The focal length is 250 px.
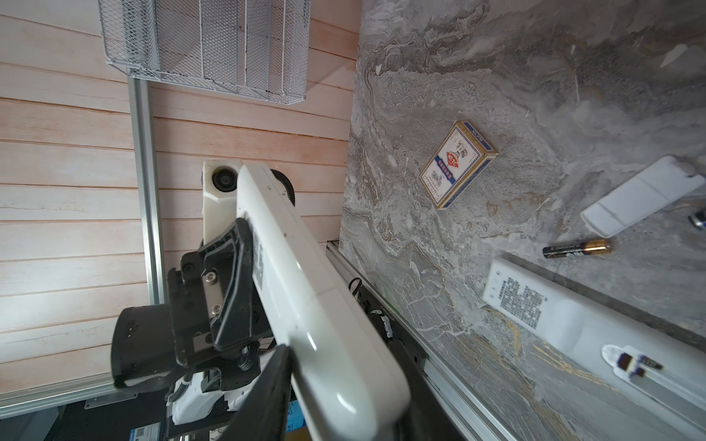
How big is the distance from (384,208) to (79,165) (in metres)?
0.594

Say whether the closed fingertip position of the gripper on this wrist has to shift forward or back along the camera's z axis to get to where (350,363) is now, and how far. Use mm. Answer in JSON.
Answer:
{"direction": "back", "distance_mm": 27}

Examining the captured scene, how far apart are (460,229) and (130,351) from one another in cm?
35.5

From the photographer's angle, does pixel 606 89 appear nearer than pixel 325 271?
No

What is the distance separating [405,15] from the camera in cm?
40.8

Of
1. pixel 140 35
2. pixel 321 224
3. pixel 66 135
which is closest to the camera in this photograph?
pixel 140 35

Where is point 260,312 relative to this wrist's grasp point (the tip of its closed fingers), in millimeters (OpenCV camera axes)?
(-50, 10, 71)

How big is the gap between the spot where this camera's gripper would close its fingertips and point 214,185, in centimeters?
16.5

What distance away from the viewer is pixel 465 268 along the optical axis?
1.020ft

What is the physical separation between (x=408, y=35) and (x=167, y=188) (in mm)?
554

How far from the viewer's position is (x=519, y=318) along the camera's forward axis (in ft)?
0.776

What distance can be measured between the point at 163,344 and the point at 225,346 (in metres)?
0.092

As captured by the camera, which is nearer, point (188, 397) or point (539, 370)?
point (539, 370)

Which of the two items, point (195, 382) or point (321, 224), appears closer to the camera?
point (195, 382)

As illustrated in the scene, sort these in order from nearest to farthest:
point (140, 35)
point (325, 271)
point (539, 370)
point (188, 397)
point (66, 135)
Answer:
point (325, 271) → point (539, 370) → point (188, 397) → point (140, 35) → point (66, 135)

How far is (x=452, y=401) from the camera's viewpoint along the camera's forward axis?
0.334 metres

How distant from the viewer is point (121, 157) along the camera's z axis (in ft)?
1.628

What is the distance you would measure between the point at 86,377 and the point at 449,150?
0.879 m

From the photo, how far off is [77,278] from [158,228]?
0.646ft

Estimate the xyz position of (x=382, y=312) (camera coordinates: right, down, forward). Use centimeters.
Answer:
(8.5, 17.0, 46.8)

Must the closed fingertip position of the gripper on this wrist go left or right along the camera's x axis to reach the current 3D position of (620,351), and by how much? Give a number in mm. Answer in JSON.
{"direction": "right", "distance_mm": 203}

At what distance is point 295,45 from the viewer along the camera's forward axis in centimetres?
46.3

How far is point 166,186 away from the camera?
541 millimetres

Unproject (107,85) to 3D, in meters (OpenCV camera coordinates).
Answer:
(-0.431, -0.232, 0.462)

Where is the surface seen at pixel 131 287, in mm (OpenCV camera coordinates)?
(-468, 150, 561)

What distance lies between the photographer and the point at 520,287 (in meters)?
0.235

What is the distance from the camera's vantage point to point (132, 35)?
385 millimetres
